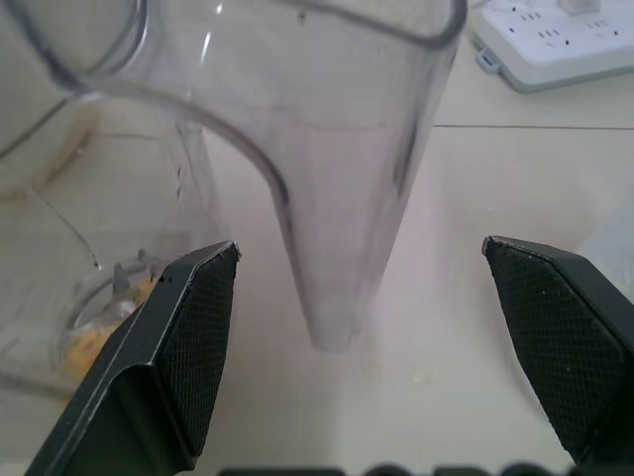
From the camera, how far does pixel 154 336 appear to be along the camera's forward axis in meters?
0.060

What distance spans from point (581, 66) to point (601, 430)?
1.109 feet

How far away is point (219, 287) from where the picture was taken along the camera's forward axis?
0.281 ft

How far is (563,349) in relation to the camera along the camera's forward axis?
69 mm

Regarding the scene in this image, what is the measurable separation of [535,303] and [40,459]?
87 millimetres

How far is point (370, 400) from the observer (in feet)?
0.558

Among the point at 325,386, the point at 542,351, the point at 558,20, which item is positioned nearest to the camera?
the point at 542,351

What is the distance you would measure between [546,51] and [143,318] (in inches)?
14.11

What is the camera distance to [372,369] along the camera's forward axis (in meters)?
0.177

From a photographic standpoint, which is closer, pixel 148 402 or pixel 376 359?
pixel 148 402

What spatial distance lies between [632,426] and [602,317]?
0.052ft

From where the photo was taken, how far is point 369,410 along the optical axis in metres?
0.168

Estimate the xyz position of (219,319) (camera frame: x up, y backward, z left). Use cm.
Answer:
(-1.7, -8.2, 2.0)

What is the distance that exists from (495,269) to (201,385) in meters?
0.074

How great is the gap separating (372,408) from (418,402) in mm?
21

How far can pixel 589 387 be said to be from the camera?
0.063 metres

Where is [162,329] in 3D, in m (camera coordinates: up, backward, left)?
(-0.015, -0.061, 0.023)

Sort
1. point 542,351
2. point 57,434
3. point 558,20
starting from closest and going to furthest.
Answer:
1. point 57,434
2. point 542,351
3. point 558,20

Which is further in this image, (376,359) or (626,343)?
(376,359)

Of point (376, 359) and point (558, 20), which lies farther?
point (558, 20)

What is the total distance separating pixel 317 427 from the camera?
16.1 cm

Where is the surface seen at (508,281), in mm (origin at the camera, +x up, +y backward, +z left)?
(-10, -91, -46)

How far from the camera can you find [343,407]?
6.59 inches
